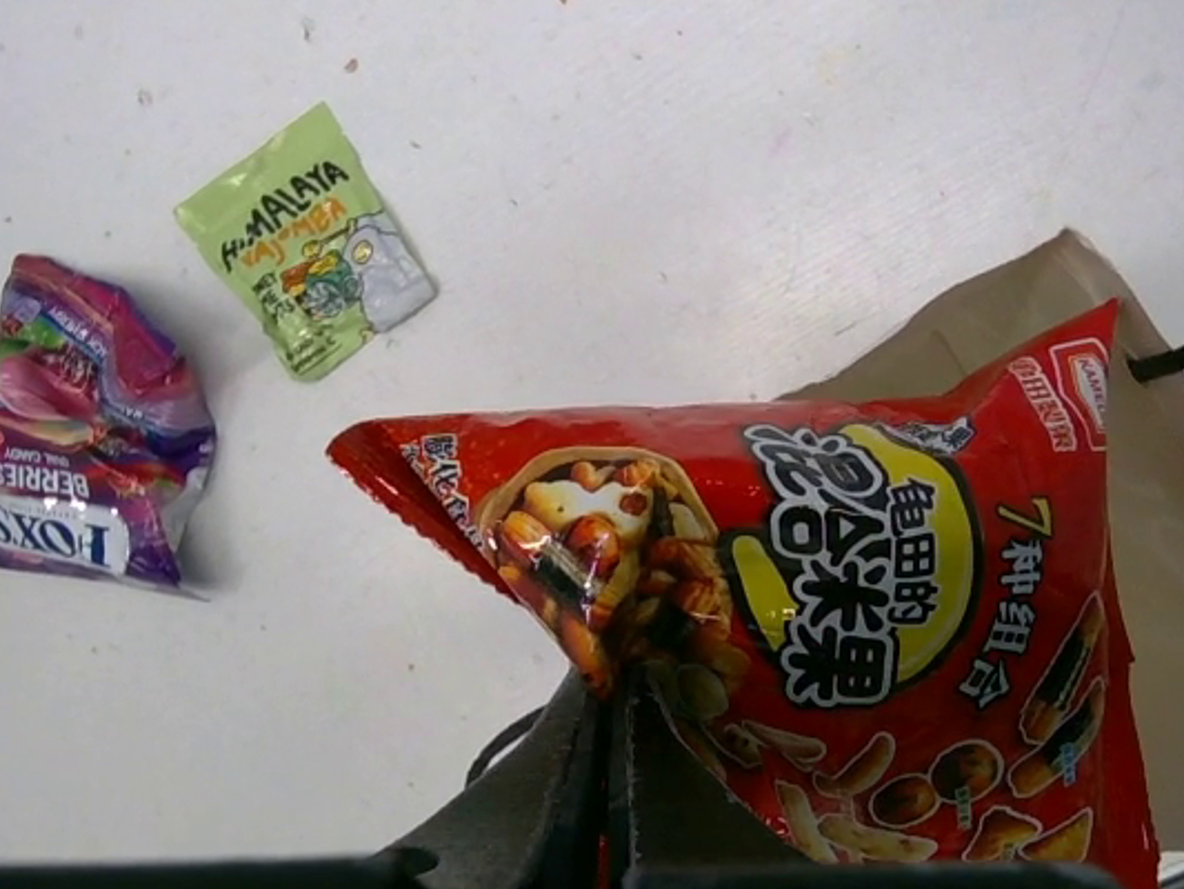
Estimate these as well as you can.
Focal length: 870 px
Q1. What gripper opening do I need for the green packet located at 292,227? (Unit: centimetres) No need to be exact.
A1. 8 cm

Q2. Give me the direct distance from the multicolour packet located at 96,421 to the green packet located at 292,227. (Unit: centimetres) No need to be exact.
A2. 13 cm

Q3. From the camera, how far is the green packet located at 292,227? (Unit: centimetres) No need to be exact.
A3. 40 cm

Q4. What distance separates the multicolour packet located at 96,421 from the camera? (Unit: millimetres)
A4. 402 mm

